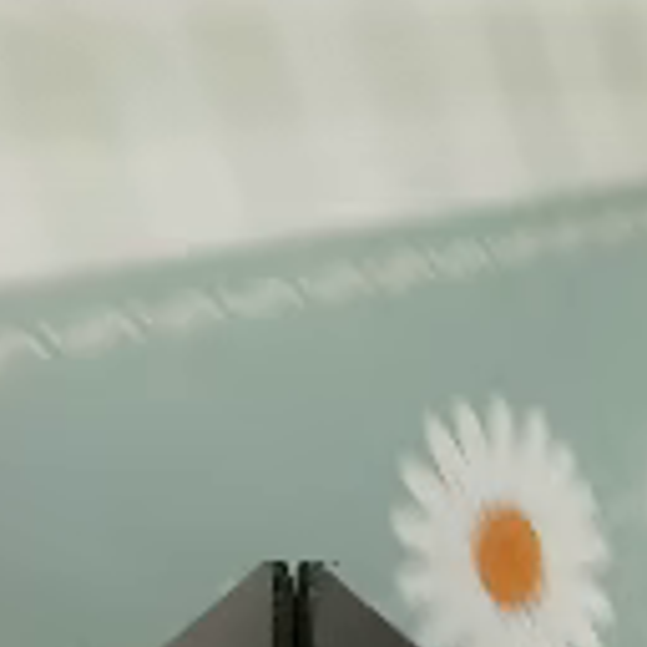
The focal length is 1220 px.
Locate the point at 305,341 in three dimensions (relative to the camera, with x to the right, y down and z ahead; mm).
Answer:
(-6, 6, 440)

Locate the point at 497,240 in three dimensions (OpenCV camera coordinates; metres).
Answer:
(0.073, -0.035, 0.517)

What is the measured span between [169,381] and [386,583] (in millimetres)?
112

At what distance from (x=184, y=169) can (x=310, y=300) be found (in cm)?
6.6

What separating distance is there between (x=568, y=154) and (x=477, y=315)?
10.7 cm

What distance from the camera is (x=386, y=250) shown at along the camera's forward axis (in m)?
0.475

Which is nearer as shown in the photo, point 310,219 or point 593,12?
point 310,219

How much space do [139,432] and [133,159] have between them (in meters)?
0.093

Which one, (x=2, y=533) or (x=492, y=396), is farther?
(x=492, y=396)

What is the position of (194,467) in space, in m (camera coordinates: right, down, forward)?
(-0.043, 0.048, 0.399)

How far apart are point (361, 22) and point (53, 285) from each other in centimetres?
18.3

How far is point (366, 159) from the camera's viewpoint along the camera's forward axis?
479 mm

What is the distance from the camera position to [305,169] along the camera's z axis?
45.8cm

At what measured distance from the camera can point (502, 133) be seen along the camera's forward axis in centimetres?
53.3

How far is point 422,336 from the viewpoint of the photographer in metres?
0.477

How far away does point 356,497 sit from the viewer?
0.438 meters

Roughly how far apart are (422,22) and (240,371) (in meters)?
0.185

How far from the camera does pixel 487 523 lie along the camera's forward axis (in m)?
0.476

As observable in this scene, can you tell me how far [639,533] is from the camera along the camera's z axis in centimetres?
53.2

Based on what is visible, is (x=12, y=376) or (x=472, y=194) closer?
(x=12, y=376)

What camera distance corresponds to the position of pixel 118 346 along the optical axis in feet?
1.287
